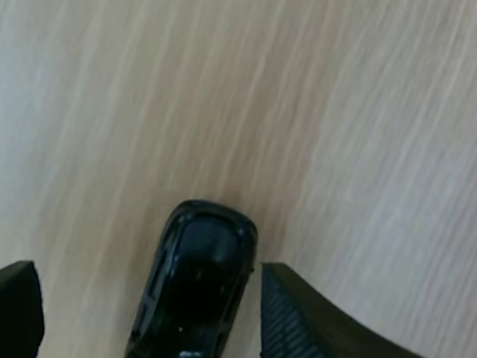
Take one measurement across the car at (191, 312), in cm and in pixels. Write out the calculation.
Actual size ≈ 2.7 cm
Edges: (142, 296), (231, 325)
Size in pixels = √((231 − 142)² + (325 − 296)²) = 94 px
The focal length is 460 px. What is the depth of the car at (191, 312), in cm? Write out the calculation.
Depth = focal length × actual size / size in pixels = 460 × 2.7 / 94 = 13.2 cm
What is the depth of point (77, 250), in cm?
15.1
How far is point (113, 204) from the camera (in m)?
0.15
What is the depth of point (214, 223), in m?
0.13
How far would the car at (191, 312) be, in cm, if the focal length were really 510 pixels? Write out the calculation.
Depth = focal length × actual size / size in pixels = 510 × 2.7 / 94 = 14.6 cm
